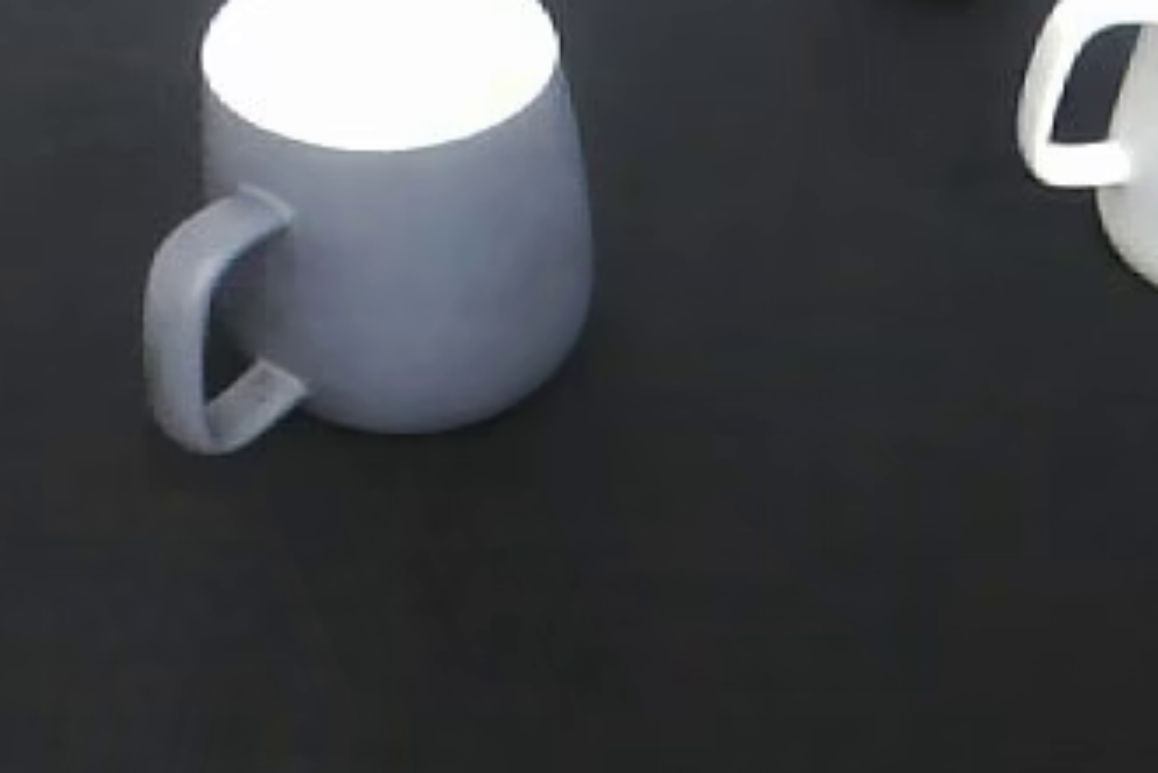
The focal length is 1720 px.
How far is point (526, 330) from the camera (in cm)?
40.3
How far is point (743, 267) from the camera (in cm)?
45.9
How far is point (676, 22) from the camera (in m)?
0.54
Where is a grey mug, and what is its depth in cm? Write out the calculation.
Position in the image: (393, 197)
Endpoints: (196, 211), (586, 172)
Apparent size = √((586 − 196)² + (211 − 172)²) = 392 px
Physical size ≈ 8.8 cm
Depth = focal length × physical size / apparent size = 1720 × 8.8 / 392 = 38.6 cm
